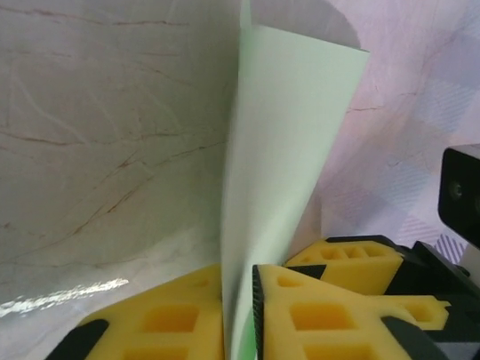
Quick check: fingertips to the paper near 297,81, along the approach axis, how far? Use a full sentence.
The remaining forward travel before the fingers are even with the paper near 297,81 is 0.039 m.
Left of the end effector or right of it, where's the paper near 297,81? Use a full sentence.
To center on the paper near 297,81, the arm must translate right.
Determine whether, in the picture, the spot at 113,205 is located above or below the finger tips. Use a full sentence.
The spot at 113,205 appears above the finger tips in the picture.
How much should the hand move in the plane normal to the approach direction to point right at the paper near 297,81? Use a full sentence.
Aligning the claw with the paper near 297,81 in the end effector's frame takes 0.017 m to the right and 0.044 m up.
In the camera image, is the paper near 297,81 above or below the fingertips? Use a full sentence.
The paper near 297,81 appears above the fingertips in the camera image.
